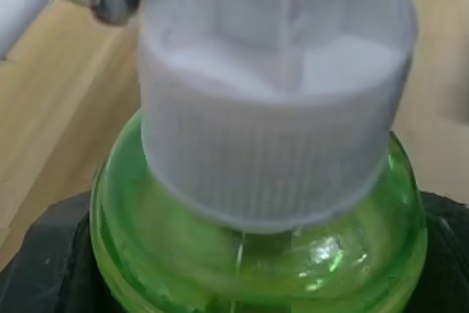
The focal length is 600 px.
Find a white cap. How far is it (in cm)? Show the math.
Position in the image: (280, 29)
Opposite edges: (143, 11), (412, 11)
Span in pixels = 412 - 143 = 269 px
Actual span ≈ 2.6 cm
Depth = focal length · actual span / span in pixels = 600 · 2.6 / 269 = 5.8 cm
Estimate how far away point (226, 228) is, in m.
0.062
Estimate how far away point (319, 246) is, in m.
0.064
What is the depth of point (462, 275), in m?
0.067
